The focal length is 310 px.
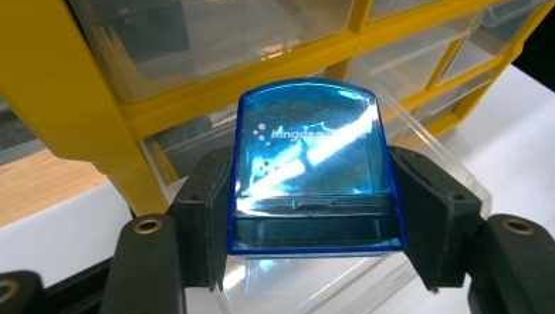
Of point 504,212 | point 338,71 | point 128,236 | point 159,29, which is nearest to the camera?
point 128,236

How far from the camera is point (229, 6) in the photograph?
0.375 feet

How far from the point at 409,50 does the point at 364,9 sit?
0.064 meters

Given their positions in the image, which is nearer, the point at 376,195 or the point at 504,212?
the point at 376,195

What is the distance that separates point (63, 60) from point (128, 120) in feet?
0.125

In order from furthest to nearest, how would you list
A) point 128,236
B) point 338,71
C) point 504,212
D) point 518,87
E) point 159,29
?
point 518,87 > point 504,212 > point 338,71 > point 159,29 > point 128,236

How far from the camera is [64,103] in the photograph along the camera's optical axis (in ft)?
0.294

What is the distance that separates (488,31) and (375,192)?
0.261 metres

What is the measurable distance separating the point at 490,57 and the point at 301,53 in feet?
0.864

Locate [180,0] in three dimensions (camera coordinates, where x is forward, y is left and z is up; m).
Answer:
(0.103, 0.033, 0.053)

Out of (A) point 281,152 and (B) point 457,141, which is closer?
(A) point 281,152

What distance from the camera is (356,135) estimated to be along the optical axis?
0.092m

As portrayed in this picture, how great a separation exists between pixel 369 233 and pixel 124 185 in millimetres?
105

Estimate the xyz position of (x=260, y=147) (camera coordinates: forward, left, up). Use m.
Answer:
(0.090, 0.005, 0.003)

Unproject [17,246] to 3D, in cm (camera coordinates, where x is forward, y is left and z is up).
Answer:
(29.5, 25.1, -8.6)

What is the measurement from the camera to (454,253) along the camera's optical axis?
0.071m

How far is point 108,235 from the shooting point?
307mm

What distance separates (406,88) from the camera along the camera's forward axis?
10.18 inches

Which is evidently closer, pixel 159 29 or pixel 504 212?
pixel 159 29

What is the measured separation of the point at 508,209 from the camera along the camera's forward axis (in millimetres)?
352

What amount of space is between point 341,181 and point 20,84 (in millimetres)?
89

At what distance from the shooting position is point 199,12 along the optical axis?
0.109 meters

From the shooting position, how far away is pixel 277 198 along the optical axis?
0.082 metres
